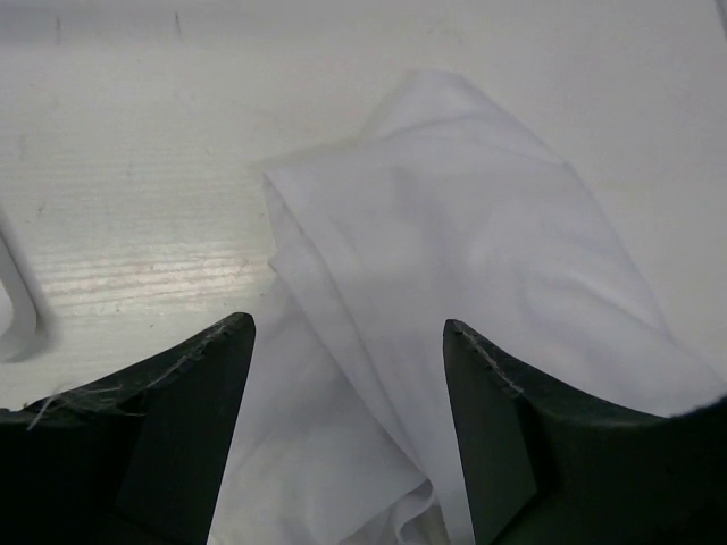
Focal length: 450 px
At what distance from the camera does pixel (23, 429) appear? about 0.051 m
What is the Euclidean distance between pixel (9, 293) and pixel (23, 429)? about 0.221 m
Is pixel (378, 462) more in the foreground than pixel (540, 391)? no
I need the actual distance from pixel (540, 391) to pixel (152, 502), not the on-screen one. about 0.076 m
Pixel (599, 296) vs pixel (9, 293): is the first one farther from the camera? yes
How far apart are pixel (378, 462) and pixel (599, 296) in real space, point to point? about 0.196 m
